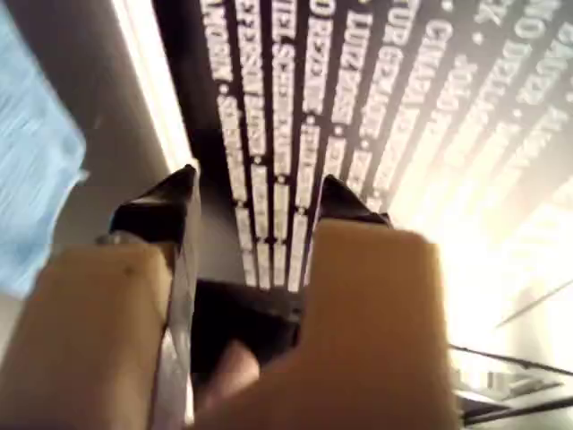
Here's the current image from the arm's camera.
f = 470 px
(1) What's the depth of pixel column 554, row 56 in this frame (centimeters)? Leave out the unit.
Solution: 50.0
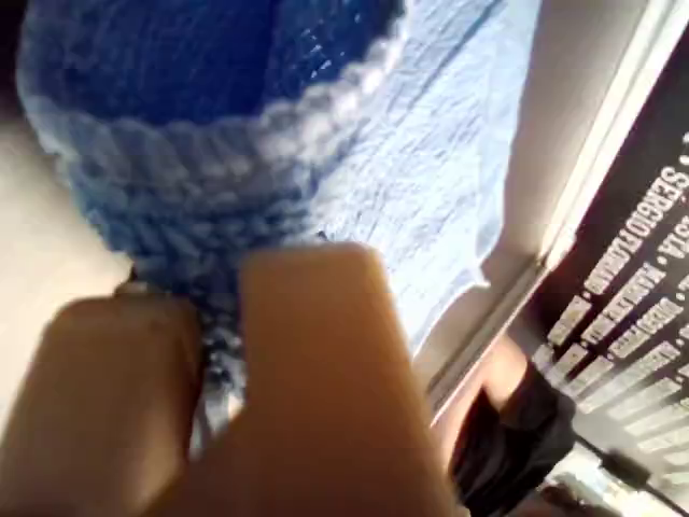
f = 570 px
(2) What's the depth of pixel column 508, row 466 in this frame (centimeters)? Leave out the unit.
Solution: 98.3
